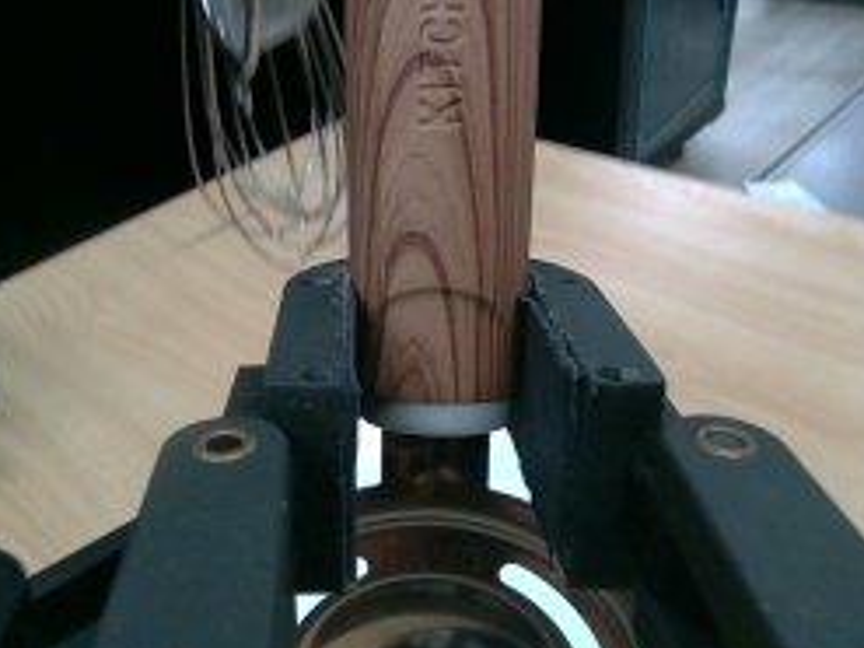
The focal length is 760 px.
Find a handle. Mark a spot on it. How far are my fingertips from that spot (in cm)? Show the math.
Where the fingertips would meet: pixel (449, 362), depth ~ 11.2 cm
Handle: pixel (438, 148), depth ~ 9.6 cm
Ahead = object depth - fingertip depth = 9.6 - 11.2 = -1.6 cm
Right of the fingertips ~ -0.3 cm
Down from the fingertips ~ -2.8 cm
Total distance = sqrt(ahead**2 + right**2 + down**2) = sqrt((-1.6)**2 + (-0.3)**2 + (-2.8)**2) = 3.2 cm
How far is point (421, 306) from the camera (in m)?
0.099
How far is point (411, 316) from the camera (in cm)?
10.0
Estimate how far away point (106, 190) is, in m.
1.203
